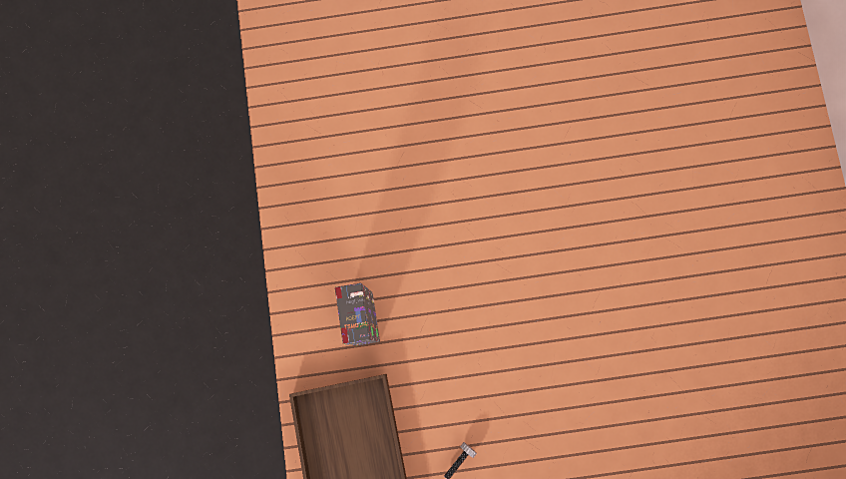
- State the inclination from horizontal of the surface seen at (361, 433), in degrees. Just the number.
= 0
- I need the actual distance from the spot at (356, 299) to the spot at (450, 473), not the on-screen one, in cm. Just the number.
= 28
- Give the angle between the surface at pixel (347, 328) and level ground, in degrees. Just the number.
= 0
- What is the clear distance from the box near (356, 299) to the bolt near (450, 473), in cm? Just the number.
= 18
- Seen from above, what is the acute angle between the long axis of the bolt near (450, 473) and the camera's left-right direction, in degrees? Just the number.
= 51
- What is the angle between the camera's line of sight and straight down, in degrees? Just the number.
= 9
